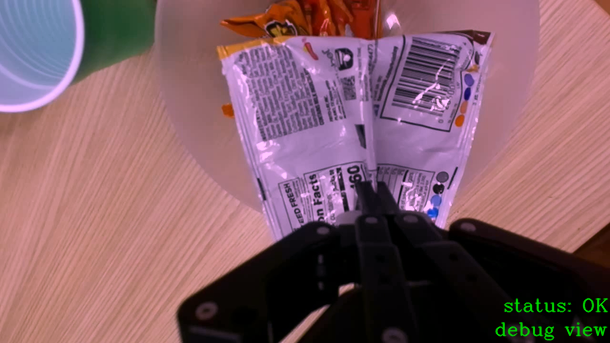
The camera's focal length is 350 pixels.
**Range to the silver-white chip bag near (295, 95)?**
0.163 m

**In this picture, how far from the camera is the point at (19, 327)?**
0.387 m

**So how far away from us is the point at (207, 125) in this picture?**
0.220 m

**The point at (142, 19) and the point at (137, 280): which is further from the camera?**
the point at (137, 280)

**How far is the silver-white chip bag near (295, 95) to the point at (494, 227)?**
0.098 m

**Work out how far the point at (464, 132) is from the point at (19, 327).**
0.489 m

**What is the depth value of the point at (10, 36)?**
0.192 m

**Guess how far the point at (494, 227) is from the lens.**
0.123 m

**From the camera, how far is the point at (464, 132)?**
0.172 m

